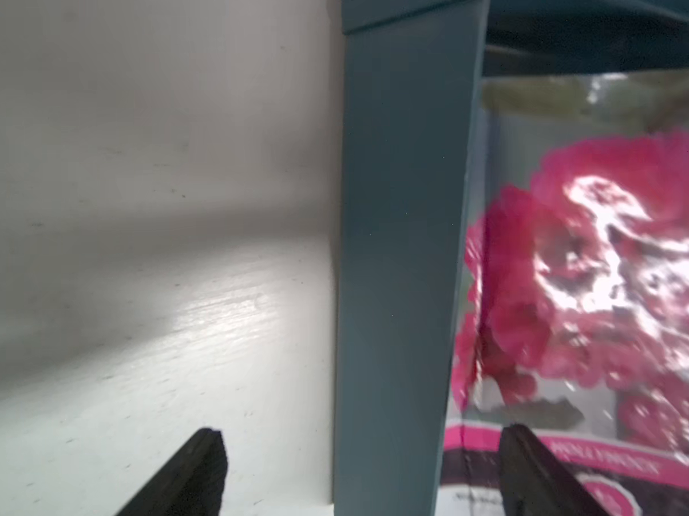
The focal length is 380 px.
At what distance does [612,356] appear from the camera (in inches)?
4.79

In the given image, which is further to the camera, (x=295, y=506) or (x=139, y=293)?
(x=295, y=506)

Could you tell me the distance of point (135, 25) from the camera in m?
0.10

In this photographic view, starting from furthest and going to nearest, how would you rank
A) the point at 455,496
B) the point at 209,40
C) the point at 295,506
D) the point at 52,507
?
1. the point at 295,506
2. the point at 455,496
3. the point at 52,507
4. the point at 209,40

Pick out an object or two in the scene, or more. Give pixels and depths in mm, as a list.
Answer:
- table (120, 363): 123 mm

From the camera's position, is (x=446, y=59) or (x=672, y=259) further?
(x=672, y=259)

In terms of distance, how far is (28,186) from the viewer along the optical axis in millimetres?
98

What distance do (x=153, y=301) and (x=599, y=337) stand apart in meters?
0.14

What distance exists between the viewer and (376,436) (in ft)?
0.48

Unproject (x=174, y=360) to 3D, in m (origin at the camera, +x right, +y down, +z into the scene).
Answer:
(-0.055, 0.031, 0.131)

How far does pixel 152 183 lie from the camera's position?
0.363 ft

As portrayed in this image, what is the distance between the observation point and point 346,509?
0.587 feet

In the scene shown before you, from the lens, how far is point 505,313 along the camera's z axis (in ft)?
0.42

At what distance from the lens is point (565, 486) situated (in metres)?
0.07

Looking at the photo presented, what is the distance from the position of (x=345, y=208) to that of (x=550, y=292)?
7.3 centimetres

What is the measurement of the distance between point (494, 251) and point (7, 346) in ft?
0.46

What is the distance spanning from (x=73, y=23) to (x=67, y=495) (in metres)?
0.13

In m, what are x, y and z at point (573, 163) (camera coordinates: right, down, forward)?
(0.066, -0.026, 0.105)
